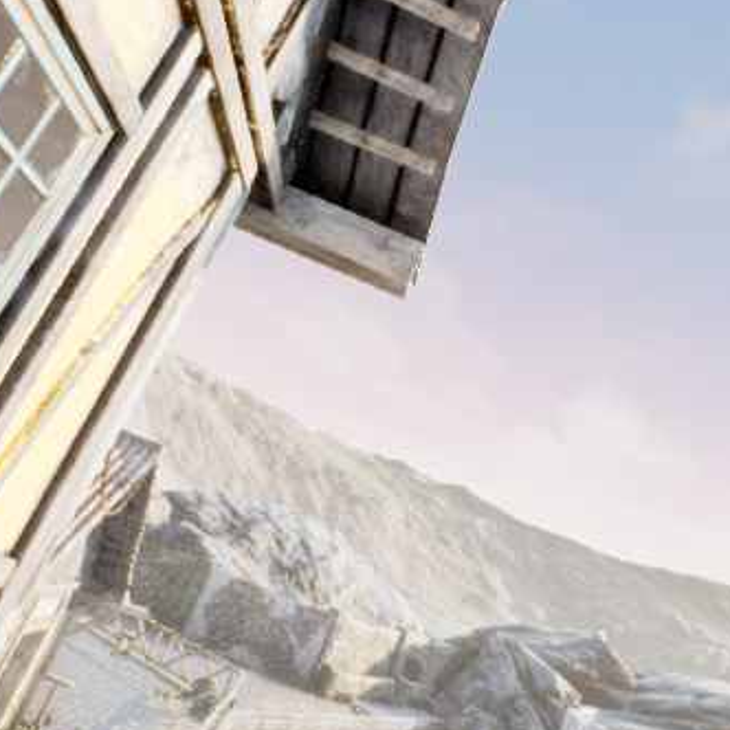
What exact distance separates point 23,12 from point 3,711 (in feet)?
50.8

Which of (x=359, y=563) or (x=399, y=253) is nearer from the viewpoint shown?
(x=399, y=253)

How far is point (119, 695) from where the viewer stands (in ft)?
64.6

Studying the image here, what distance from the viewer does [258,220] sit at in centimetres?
381

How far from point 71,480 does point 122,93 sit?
153 cm

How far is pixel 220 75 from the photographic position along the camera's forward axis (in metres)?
2.63

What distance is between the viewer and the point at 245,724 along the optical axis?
71.7ft

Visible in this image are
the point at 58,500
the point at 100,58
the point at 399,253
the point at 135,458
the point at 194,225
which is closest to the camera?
the point at 100,58

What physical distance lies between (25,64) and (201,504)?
133 ft

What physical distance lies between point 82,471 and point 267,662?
29.5 m

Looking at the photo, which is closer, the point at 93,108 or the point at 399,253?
the point at 93,108

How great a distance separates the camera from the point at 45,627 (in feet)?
47.0

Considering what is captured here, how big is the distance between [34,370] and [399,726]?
30.9m

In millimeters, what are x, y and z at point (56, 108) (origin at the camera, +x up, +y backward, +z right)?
(663, -1965, -778)

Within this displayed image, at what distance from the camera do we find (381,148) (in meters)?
3.71

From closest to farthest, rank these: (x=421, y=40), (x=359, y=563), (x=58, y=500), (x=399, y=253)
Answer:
(x=58, y=500) < (x=421, y=40) < (x=399, y=253) < (x=359, y=563)

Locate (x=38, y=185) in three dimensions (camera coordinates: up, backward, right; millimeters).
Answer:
(479, -2033, -850)

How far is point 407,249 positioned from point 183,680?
22.4 metres

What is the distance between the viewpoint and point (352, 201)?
3.89m

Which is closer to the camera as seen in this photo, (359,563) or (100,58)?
(100,58)

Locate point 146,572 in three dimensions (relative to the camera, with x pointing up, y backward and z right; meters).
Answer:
(-8.63, -30.68, -8.77)

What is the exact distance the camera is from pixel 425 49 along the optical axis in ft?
11.4

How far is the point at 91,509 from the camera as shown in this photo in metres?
11.8
